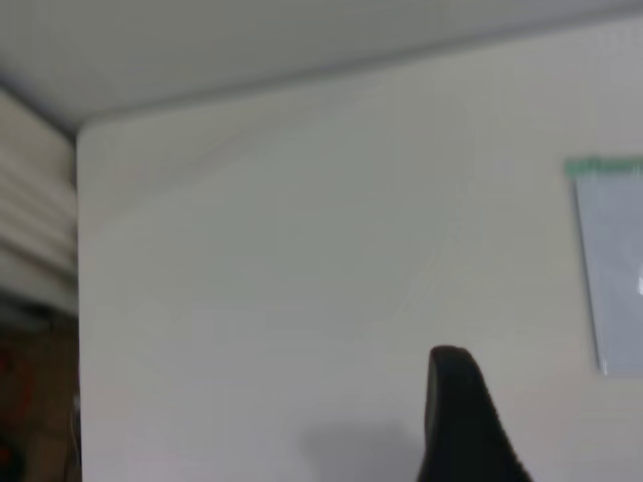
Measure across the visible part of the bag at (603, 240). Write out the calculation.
Real size ≈ 23.5 cm
Endpoints: (603, 158), (603, 374)
Size in pixels = 374 - 158 = 216 px
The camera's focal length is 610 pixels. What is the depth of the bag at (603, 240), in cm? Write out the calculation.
Depth = focal length * real size / size in pixels = 610 * 23.5 / 216 = 66.4 cm
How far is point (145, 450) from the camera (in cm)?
64.7
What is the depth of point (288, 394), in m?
0.65
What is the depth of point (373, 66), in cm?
75.7
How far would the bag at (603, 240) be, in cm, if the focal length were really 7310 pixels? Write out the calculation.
Depth = focal length * real size / size in pixels = 7310 * 23.5 / 216 = 795.3 cm
